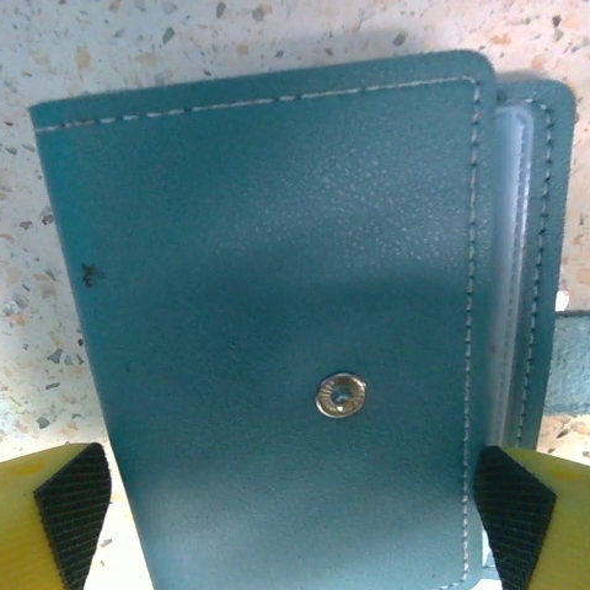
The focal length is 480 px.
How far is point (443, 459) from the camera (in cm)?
8.8
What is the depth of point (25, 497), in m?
0.068
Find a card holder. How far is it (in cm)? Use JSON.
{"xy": [262, 283], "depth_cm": 7.4}
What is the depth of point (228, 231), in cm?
7.2
